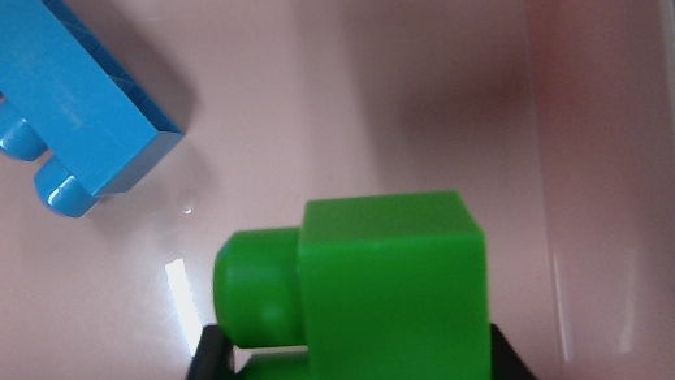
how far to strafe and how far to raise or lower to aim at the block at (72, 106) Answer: 105 millimetres to the left, 63 millimetres up
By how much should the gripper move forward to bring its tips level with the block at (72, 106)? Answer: Around 85 millimetres
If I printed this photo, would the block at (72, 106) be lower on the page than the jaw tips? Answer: No
